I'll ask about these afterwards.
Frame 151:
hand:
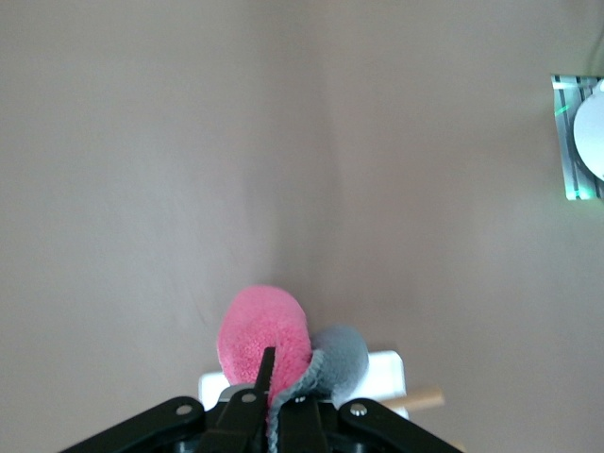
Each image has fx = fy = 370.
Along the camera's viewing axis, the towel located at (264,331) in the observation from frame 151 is 166 mm out.
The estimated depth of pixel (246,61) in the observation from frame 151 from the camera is 457 mm.
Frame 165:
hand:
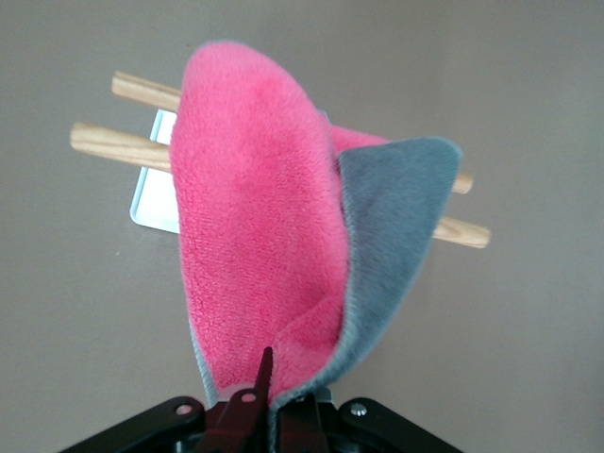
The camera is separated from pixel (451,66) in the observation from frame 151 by 508 mm.
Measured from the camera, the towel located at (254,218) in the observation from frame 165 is 166 mm away.
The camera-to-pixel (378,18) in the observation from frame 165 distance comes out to 346 mm.
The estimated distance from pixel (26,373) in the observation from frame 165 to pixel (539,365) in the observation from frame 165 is 465 mm.
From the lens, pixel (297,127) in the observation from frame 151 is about 460 mm away.
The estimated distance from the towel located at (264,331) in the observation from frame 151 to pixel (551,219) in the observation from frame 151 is 509 mm.
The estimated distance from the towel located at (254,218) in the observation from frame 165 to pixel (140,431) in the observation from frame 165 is 93 mm.
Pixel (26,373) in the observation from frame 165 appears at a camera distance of 283 mm.
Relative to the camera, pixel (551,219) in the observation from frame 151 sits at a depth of 512 mm.
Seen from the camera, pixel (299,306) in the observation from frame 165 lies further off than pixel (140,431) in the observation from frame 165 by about 56 mm.
